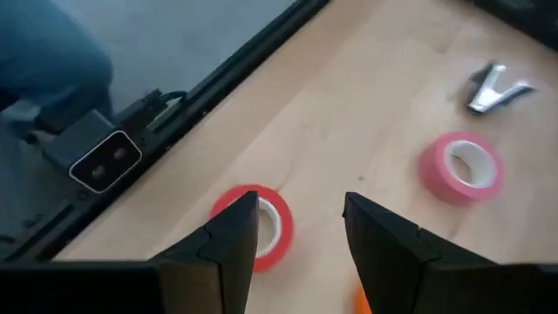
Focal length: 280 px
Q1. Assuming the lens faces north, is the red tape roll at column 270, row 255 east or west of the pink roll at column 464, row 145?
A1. west

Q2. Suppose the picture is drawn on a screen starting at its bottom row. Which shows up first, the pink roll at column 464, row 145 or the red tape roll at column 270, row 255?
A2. the red tape roll

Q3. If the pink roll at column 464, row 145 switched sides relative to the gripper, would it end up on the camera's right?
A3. no

